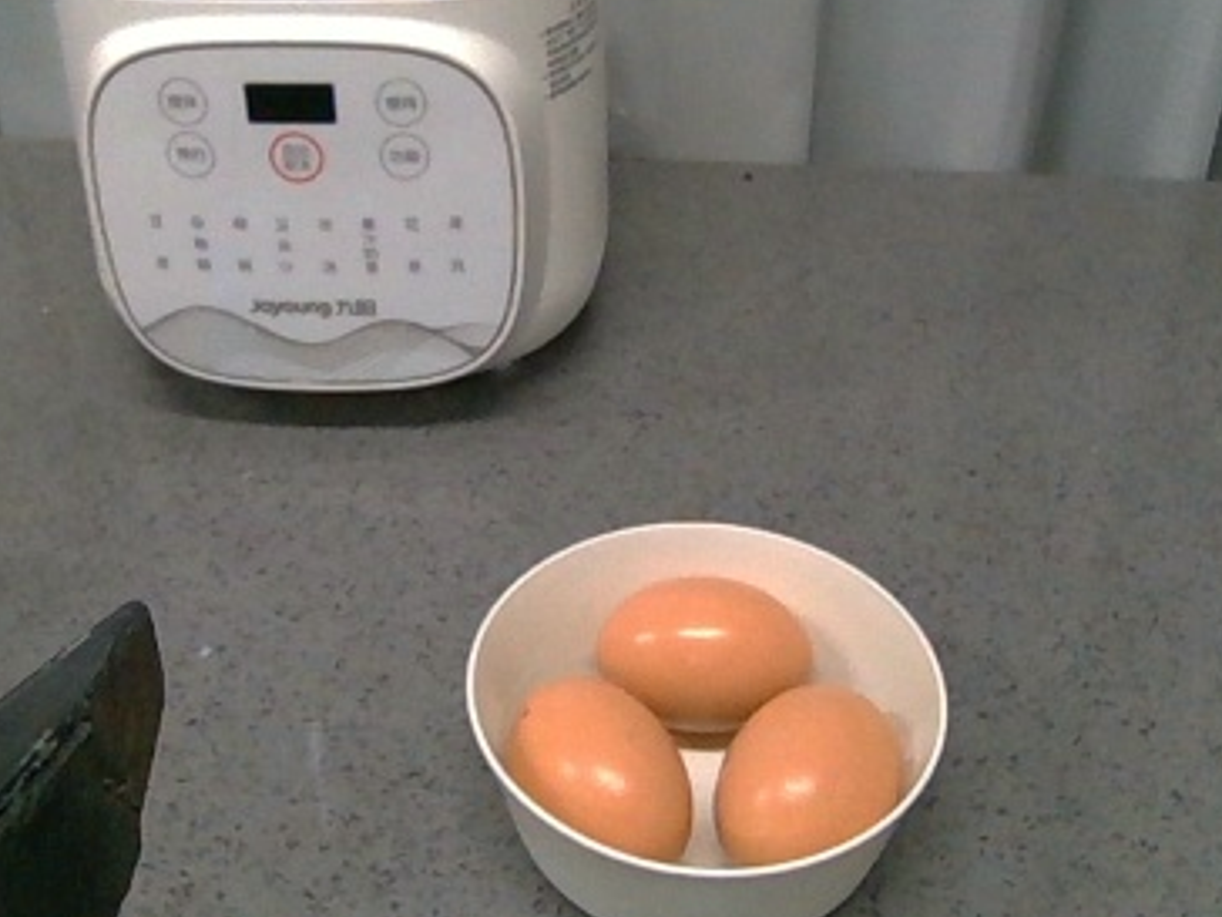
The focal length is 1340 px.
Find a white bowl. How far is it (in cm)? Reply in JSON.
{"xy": [699, 901], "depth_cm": 29.8}
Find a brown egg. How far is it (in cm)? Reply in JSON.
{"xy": [589, 757], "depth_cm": 32.0}
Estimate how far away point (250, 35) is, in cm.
42.7
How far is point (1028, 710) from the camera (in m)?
0.39
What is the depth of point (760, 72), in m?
0.72
